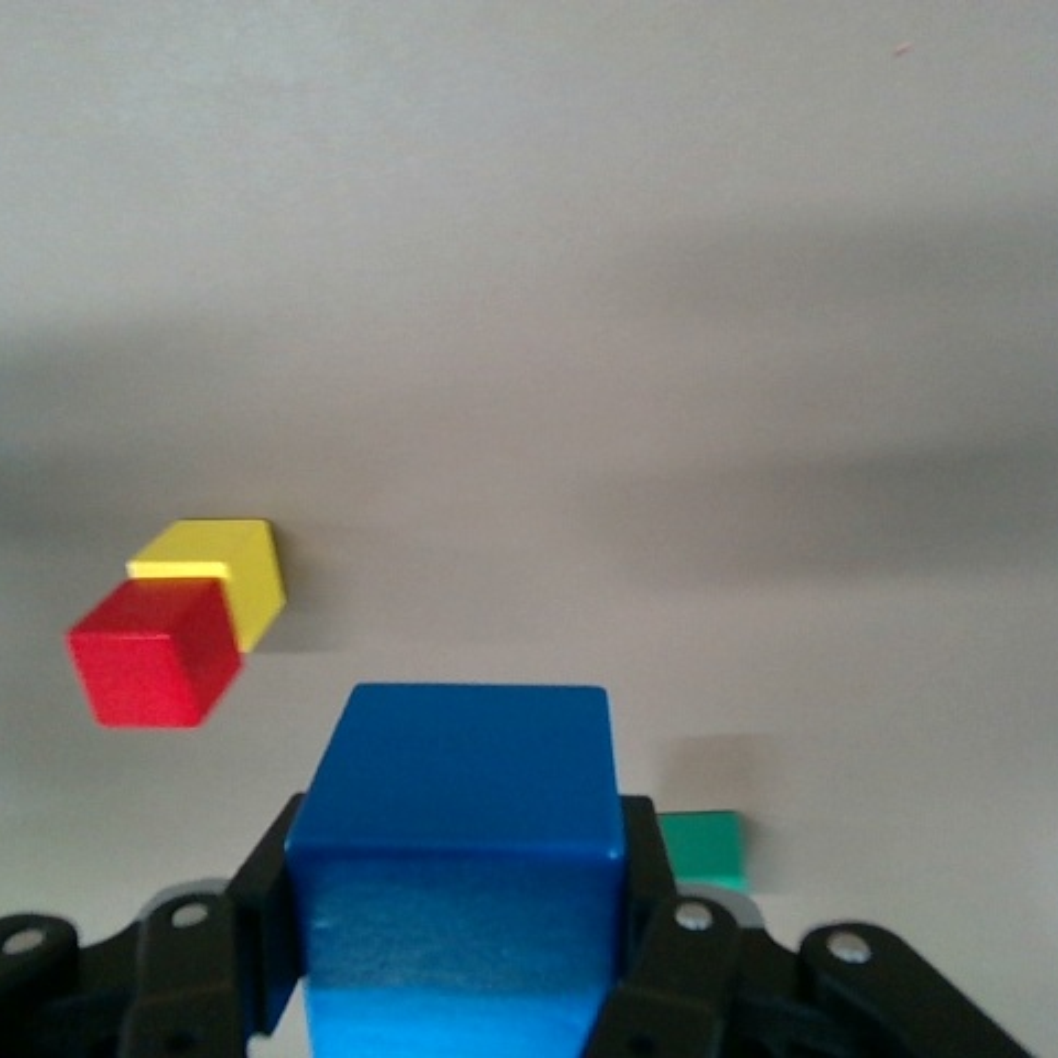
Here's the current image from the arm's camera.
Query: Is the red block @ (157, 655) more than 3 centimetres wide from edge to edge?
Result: yes
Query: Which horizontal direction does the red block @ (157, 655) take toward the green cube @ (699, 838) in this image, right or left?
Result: right
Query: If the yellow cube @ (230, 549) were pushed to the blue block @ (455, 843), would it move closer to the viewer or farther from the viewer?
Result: closer
